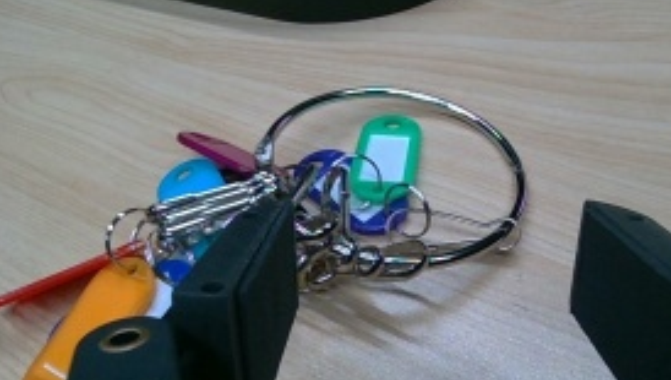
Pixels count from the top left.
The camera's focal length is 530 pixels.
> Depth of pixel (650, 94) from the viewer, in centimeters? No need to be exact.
19 centimeters.
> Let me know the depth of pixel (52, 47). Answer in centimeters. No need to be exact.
29 centimeters.
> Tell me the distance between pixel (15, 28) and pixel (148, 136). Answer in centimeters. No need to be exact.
15 centimeters.
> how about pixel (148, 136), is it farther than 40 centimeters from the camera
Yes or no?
No.
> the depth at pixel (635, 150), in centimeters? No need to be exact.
17 centimeters.
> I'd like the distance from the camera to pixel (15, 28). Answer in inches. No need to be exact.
12 inches.
